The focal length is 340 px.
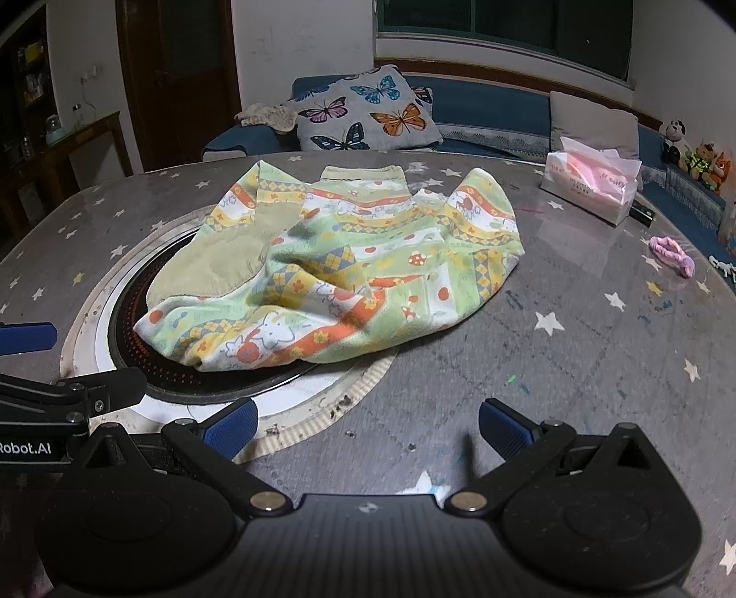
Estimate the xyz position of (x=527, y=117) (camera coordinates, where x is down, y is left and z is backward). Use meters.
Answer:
(-1.054, -0.840, -1.429)

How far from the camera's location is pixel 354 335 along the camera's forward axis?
0.18 meters

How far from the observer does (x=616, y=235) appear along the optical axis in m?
0.32

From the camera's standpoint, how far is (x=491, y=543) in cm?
4.3

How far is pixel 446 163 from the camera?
1.470 feet

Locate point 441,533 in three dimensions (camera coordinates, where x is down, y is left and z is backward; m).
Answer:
(0.035, -0.012, -0.047)

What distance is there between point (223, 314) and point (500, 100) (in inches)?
71.33

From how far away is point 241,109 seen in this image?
5.377 ft

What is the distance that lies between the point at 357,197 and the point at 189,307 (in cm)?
21.0

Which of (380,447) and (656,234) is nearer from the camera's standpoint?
(380,447)

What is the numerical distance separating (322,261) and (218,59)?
2.22m

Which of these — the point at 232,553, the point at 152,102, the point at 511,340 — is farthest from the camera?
the point at 152,102

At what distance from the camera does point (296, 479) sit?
5.90 inches

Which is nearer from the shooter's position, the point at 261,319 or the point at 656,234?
the point at 261,319

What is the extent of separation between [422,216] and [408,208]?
0.101ft

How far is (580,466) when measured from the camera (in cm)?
7.7

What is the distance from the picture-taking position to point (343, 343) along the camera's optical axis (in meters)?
0.18

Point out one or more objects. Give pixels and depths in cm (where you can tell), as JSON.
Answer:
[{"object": "hair tie", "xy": [674, 253]}, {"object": "table", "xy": [551, 367], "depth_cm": 19.2}, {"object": "tissue pack", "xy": [594, 184], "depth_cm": 33.2}, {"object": "round hob", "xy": [138, 340]}, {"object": "garment", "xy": [341, 266], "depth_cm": 18.3}]
